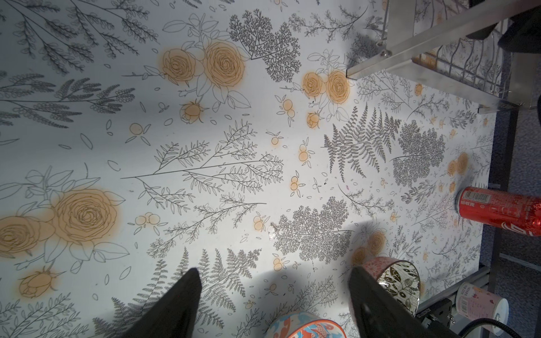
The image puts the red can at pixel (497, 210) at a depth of fourteen inches.
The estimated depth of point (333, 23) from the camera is nine inches.
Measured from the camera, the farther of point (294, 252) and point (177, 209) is point (294, 252).
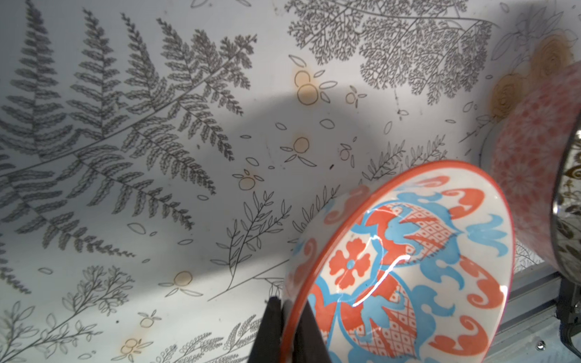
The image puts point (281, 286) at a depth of six inches.
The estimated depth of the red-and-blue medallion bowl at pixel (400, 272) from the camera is six inches.
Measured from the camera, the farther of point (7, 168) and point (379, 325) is point (379, 325).
